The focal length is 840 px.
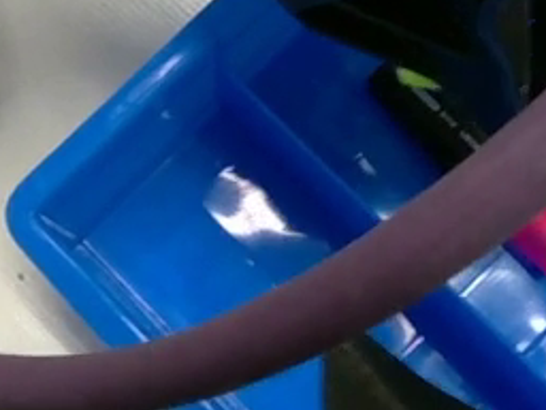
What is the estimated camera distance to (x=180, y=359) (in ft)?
0.258

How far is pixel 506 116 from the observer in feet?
0.769

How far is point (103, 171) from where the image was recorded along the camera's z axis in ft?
0.948

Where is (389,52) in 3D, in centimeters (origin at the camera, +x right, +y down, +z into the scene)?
(3.1, -4.1, 23.1)

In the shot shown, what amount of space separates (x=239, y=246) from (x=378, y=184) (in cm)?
6.2

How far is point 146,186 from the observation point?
13.52 inches

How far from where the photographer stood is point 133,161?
12.17 inches

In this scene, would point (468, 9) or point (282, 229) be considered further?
point (282, 229)

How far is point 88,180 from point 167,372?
0.213m

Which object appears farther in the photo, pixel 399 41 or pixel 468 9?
pixel 399 41

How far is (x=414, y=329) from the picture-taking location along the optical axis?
33.9cm

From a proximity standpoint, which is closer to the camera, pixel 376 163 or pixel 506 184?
pixel 506 184

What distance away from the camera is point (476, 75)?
0.729ft

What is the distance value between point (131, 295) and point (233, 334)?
0.266 metres

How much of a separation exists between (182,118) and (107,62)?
59 mm

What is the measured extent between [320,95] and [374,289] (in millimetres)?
286

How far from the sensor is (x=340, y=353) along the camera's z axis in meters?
0.134

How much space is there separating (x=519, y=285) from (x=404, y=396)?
0.821 ft

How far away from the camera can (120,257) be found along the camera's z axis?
0.338m

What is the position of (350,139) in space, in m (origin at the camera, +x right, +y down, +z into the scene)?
(0.031, -0.027, 0.350)

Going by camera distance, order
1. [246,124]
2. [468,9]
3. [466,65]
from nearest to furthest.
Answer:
[468,9]
[466,65]
[246,124]

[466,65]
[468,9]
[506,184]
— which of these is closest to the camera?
[506,184]

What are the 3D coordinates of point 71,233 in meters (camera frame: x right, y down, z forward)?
(-0.077, 0.011, 0.315)
